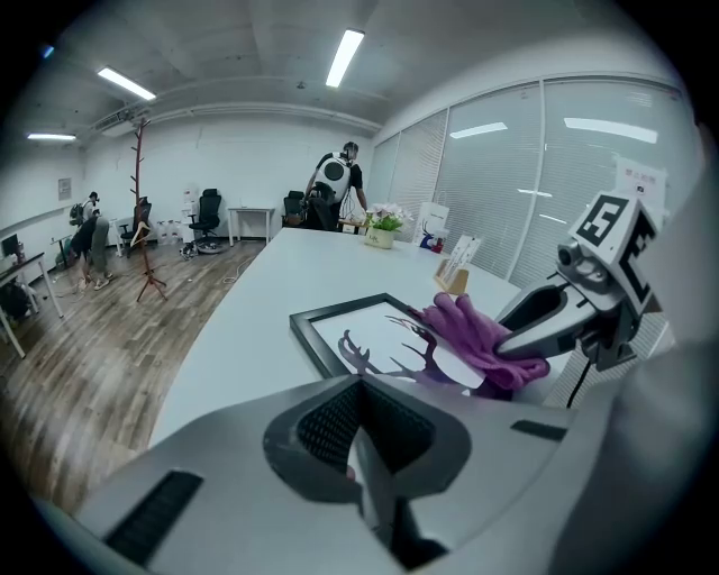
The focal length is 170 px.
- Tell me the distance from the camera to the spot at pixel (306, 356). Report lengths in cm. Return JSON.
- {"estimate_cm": 14.6}
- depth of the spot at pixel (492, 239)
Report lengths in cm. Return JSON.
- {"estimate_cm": 116.0}
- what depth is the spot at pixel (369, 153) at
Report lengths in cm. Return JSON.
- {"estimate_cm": 317.4}
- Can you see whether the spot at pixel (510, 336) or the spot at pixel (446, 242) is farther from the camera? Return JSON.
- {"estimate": "spot at pixel (446, 242)"}
